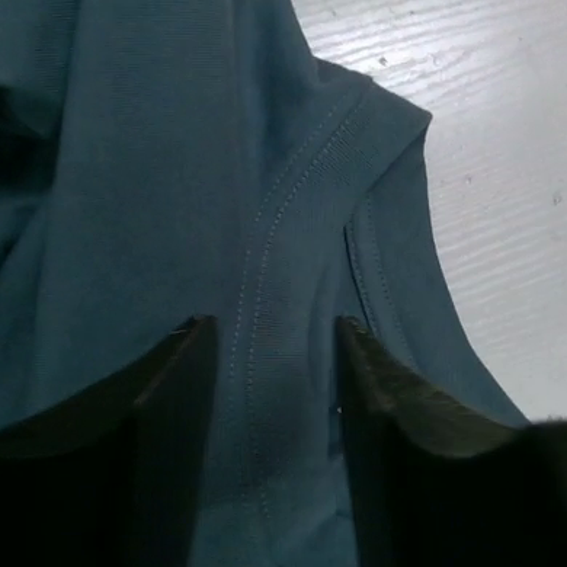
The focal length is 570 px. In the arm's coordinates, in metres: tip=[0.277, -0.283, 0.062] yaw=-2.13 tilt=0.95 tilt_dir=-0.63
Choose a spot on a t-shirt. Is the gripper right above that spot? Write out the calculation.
T-shirt: at (95, 143)
Where the gripper would land: (268, 322)
Gap right in the image: about -0.043 m
Gap up in the image: about 0.045 m
Image right, in the arm's axes = (cos(yaw), sin(yaw)) = (cos(-2.13), sin(-2.13)) = (-0.531, -0.848)
Image up, in the arm's axes = (-sin(yaw), cos(yaw)) = (0.848, -0.531)
Move = gap right * image right + gap up * image up = -0.043 * (-0.531, -0.848) + 0.045 * (0.848, -0.531) = (0.061, 0.013) m
New position = tip + move = (0.277, -0.283) + (0.061, 0.013) = (0.338, -0.270) m
Distance to move = sqrt(0.061^2 + 0.013^2) = 0.062 m
Lined up (within 0.02 m)? 0.062 >= 0.02, so no
